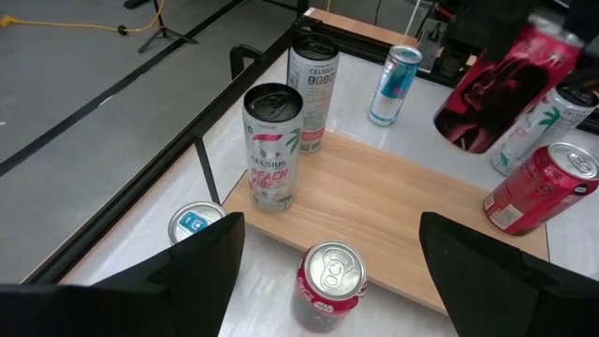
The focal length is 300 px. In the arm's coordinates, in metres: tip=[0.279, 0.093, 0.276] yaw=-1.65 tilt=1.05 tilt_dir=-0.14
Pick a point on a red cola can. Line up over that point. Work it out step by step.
Red cola can: pixel (329, 275)
Going straight down, the gripper lands: below the image
Error right in the image ≈ 0.030 m
Error up in the image ≈ 0.044 m
Image right, in the arm's axes = (cos(yaw), sin(yaw)) = (cos(-1.65), sin(-1.65)) = (-0.079, -0.997)
Image up, in the arm's axes = (-sin(yaw), cos(yaw)) = (0.997, -0.079)
Move = error right × image right + error up × image up = 0.030 × (-0.079, -0.997) + 0.044 × (0.997, -0.079) = (0.041, -0.033) m
Goal = tip + move = (0.279, 0.093) + (0.041, -0.033) = (0.320, 0.060) m
Distance to move = √(0.041² + (-0.033)²) = 0.053 m
Lined up to begin with (within 0.02 m)? 0.053 ≥ 0.02, so no
